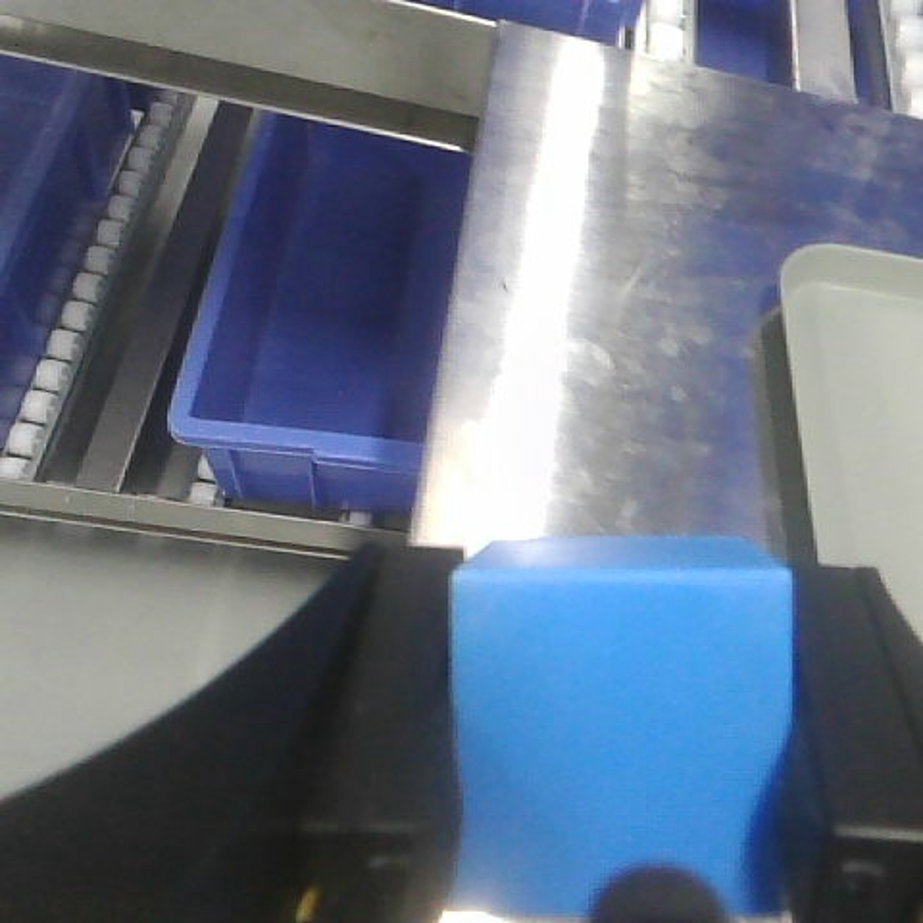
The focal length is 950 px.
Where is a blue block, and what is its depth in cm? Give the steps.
Position in the image: (622, 664)
Edge pixels: (456, 726), (787, 726)
Span in pixels = 787 - 456 = 331 px
True span ≈ 3.2 cm
Depth = focal length × true span / span in pixels = 950 × 3.2 / 331 = 9.2 cm
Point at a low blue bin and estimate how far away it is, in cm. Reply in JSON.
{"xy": [310, 364], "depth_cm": 102.9}
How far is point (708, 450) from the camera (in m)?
0.356
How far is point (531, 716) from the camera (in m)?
0.091
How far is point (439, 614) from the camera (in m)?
0.099
